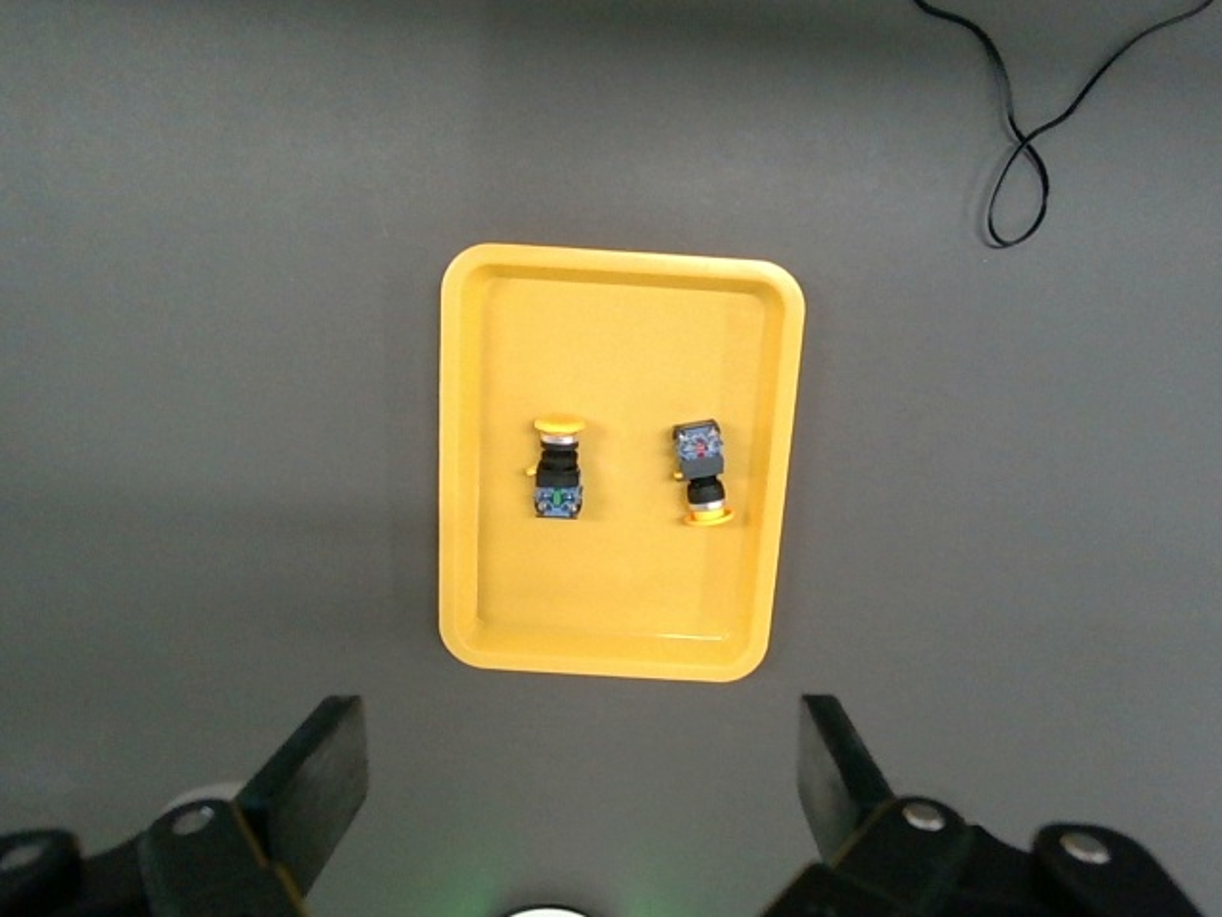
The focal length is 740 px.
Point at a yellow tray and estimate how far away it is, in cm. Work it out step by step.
Location: (634, 342)
Edges: (600, 673), (625, 253)
Apparent size = √((625 − 600)² + (673 − 253)²) = 421 px
Real size ≈ 33.2 cm
Depth = focal length × real size ÷ apparent size = 740 × 33.2 ÷ 421 = 58.4 cm
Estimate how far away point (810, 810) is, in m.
0.14
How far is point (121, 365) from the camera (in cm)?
58.3
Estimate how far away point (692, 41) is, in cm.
52.6
